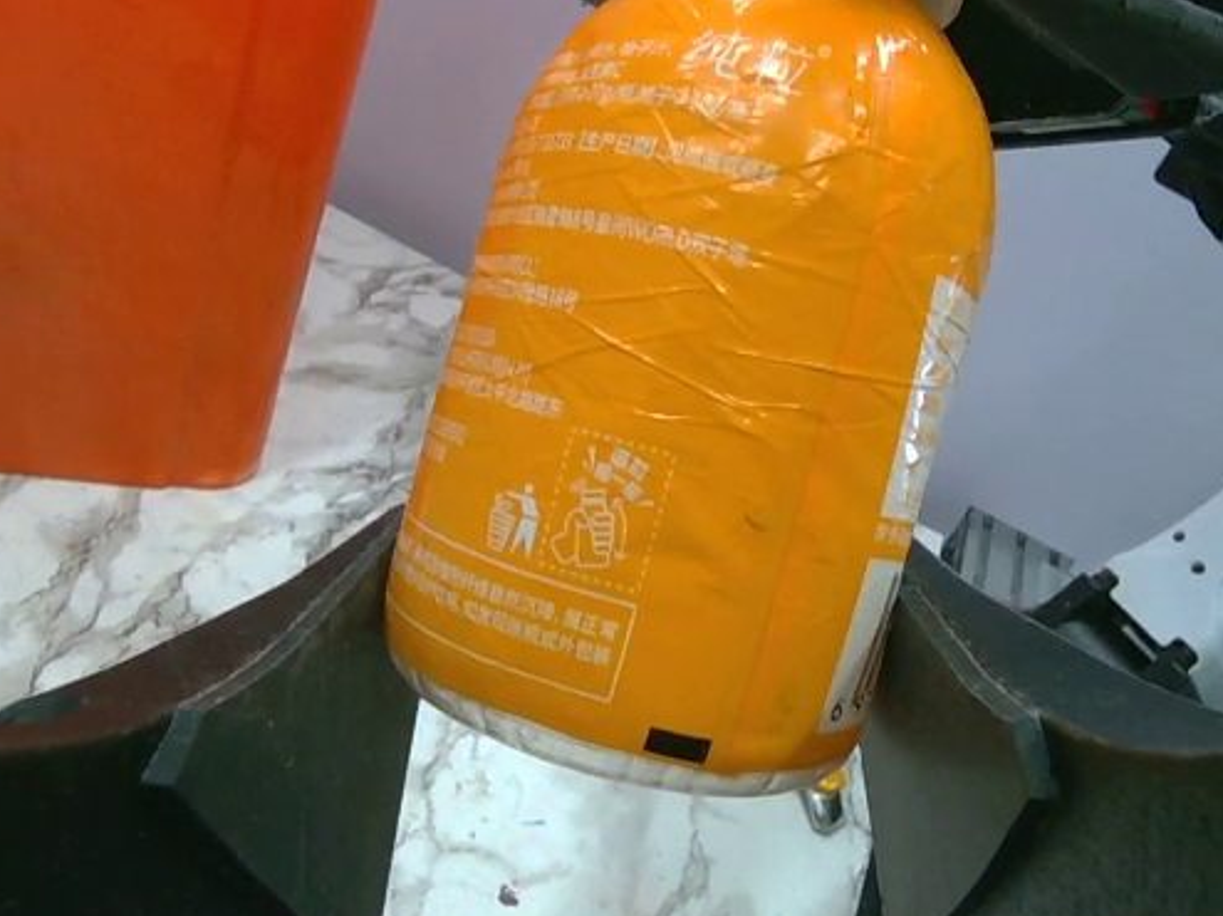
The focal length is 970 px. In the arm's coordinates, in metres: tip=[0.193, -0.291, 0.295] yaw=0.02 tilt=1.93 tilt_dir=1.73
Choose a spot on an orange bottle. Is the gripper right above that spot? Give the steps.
Orange bottle: at (726, 280)
Spot straight below the gripper: (637, 528)
Error right in the image ~ -0.008 m, after correcting for the viewing angle (in raw pixels, the point is right of the landing spot)
Error up in the image ~ -0.034 m, after correcting for the viewing angle (in raw pixels, the point is above the landing spot)
Image right, in the arm's axes = (cos(yaw), sin(yaw)) = (cos(0.02), sin(0.02)) = (1.000, 0.020)
Image up, in the arm's axes = (-sin(yaw), cos(yaw)) = (-0.020, 1.000)
Move = error right * image right + error up * image up = -0.008 * (1.000, 0.020) + (-0.034) * (-0.020, 1.000) = (-0.007, -0.034) m
Target = tip + move = (0.193, -0.291) + (-0.007, -0.034) = (0.186, -0.325) m
Length of the move = sqrt((-0.007)**2 + (-0.034)**2) = 0.035 m
Lined up (within 0.02 m)? 0.035 >= 0.02, so no
